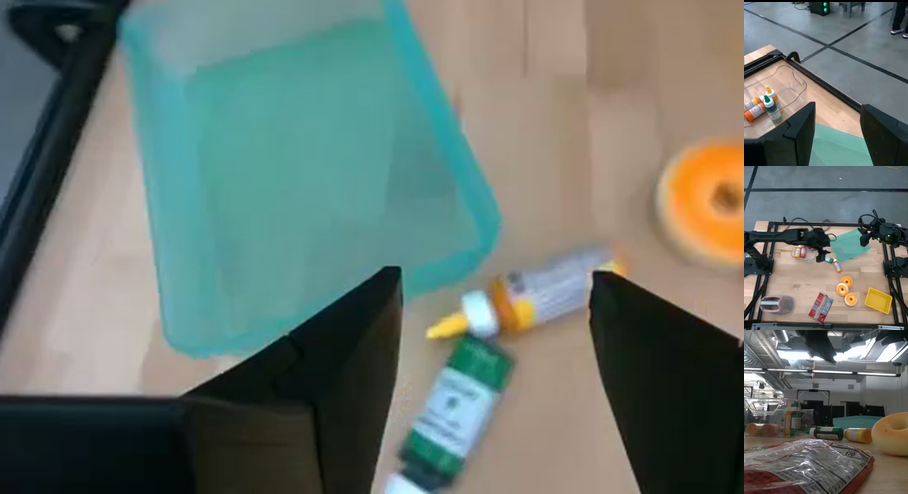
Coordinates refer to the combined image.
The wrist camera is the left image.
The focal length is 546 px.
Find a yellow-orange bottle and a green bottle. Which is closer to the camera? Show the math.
Yellow-orange bottle: at (526, 294), depth ≈ 31.6 cm
Green bottle: at (461, 397), depth ≈ 28.3 cm
Comparison: 28.3 < 31.6
Closer: green bottle
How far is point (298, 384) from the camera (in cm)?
6.2
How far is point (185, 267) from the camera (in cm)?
31.8
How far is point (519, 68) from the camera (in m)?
0.41
